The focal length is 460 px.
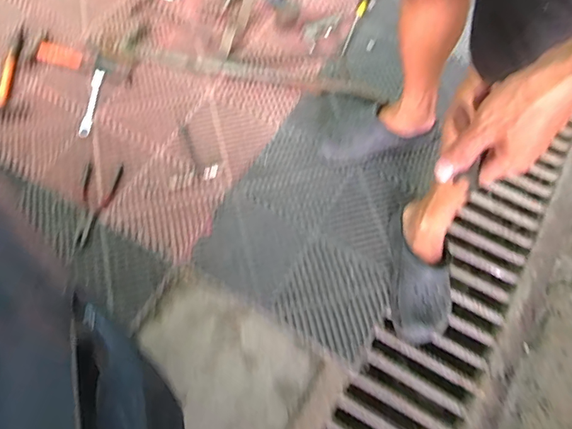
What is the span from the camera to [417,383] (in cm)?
90.7

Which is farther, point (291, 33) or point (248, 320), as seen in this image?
point (291, 33)

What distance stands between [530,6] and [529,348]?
2.171 feet

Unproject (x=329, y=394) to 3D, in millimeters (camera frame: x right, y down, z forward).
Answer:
(80, 330, 835)

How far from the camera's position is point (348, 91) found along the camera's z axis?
1116 millimetres

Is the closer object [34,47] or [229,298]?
[229,298]

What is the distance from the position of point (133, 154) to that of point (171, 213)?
186 mm

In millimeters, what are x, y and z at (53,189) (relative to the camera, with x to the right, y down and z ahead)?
(-514, -56, 1007)

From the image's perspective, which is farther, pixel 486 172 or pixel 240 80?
pixel 240 80

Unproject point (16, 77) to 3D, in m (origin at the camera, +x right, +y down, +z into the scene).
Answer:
(-0.674, -0.342, 1.140)

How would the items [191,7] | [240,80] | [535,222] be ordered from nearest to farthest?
[535,222]
[240,80]
[191,7]

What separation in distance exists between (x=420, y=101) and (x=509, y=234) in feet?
1.20

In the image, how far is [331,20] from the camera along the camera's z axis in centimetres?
122.0

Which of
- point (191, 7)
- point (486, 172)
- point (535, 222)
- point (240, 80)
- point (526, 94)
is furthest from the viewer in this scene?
point (191, 7)

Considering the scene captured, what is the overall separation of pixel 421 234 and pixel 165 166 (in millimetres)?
569

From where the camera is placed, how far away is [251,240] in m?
0.95

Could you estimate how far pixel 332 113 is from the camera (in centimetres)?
108.8

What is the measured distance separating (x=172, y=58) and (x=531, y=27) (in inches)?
35.56

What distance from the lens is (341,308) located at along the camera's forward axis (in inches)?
35.44

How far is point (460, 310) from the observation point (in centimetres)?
96.2

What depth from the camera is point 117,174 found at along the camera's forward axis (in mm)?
1018

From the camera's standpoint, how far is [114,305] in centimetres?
88.5

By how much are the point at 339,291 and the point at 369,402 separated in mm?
262
